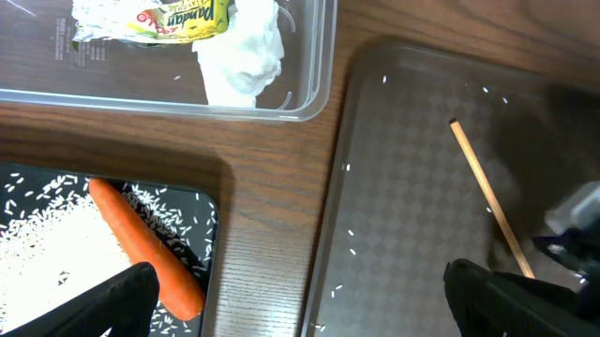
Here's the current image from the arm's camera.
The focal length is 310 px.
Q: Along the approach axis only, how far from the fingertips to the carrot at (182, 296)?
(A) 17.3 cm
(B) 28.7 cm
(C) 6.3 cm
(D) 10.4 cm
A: (D) 10.4 cm
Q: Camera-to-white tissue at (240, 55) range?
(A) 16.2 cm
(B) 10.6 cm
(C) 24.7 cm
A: (C) 24.7 cm
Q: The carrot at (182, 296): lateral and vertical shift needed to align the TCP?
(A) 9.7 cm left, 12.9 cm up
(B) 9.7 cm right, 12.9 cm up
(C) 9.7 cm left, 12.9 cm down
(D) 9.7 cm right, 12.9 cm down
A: (C) 9.7 cm left, 12.9 cm down
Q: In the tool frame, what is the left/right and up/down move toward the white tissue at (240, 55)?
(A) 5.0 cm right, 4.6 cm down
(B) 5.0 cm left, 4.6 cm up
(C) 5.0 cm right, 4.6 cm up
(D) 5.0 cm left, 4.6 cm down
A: (B) 5.0 cm left, 4.6 cm up
